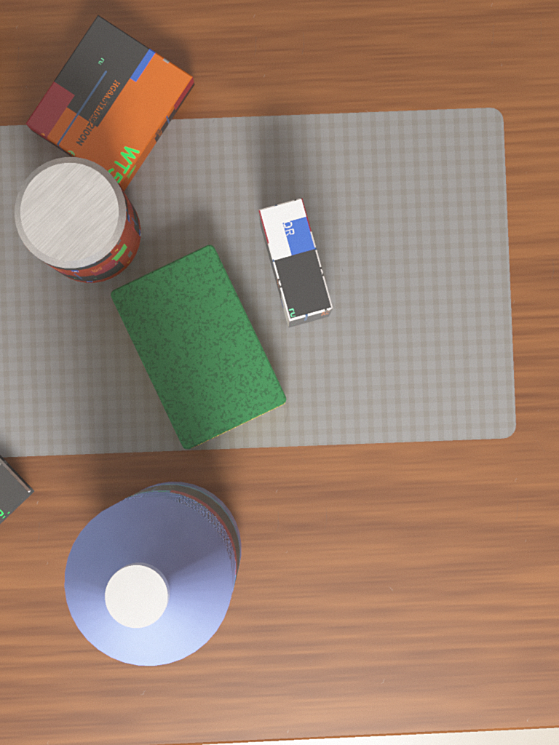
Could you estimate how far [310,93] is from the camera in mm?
1168

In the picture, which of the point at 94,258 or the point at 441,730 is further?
the point at 441,730

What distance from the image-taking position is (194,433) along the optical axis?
1122 millimetres

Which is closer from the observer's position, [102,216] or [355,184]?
[102,216]

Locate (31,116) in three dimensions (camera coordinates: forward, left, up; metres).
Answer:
(1.137, 0.159, 0.164)

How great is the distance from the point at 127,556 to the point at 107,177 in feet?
0.87

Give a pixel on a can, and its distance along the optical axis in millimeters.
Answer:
(78,220), 1043 millimeters

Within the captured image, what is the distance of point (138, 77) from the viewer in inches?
44.79

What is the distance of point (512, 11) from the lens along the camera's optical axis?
46.03 inches

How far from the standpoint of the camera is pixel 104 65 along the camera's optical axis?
1.14 metres

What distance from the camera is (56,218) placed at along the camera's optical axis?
3.421 feet

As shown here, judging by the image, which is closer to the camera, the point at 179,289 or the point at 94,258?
the point at 94,258

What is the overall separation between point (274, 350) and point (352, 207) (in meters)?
0.11

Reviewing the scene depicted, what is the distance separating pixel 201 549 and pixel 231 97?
1.234 feet

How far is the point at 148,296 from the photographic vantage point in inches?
44.25

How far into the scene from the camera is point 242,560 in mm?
1160

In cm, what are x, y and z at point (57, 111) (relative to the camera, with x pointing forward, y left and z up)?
(113.7, 14.2, 16.8)

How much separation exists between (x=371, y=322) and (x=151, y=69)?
218 millimetres
